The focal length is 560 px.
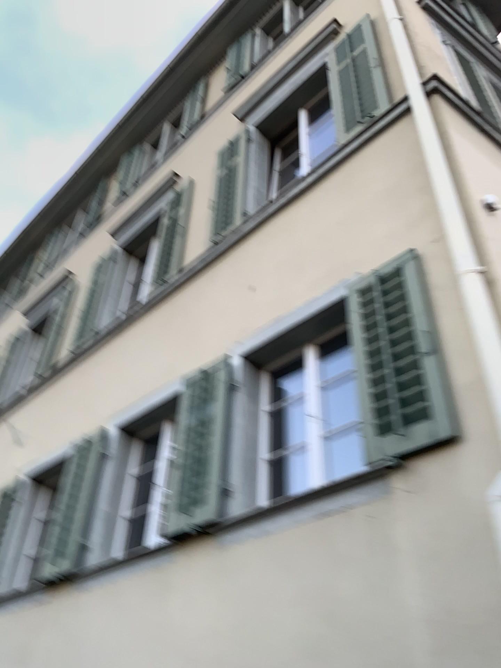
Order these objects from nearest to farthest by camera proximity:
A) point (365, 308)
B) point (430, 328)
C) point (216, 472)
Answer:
point (430, 328)
point (365, 308)
point (216, 472)

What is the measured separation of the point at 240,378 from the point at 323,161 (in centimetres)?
195

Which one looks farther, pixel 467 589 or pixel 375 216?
pixel 375 216

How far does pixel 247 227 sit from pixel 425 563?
3278 mm

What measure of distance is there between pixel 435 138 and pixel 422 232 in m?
0.73

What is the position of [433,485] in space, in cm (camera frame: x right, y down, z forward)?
(78, 68, 238)

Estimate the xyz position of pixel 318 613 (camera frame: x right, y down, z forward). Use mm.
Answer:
(310, 1289, 2510)

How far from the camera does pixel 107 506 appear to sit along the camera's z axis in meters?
4.46

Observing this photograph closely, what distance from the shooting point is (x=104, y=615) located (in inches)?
147

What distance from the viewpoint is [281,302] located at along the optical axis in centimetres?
400

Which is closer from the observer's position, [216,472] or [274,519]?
[274,519]

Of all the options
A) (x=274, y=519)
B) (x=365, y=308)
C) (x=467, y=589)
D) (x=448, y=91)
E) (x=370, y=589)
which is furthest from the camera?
(x=448, y=91)

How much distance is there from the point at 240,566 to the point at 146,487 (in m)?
1.66

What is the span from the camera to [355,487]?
2.68m

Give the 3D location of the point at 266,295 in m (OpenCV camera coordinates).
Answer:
(0.13, -0.25, 4.21)

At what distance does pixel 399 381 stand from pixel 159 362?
107 inches

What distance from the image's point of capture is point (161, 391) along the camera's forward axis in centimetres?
464

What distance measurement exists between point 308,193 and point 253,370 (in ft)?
5.11

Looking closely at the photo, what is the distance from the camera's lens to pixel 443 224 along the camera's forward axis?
9.70ft

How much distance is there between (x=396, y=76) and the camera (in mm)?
4035

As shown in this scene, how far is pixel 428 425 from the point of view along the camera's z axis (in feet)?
8.17

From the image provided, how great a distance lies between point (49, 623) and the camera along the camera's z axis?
13.7 feet

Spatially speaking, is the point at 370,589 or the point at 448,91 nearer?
the point at 370,589
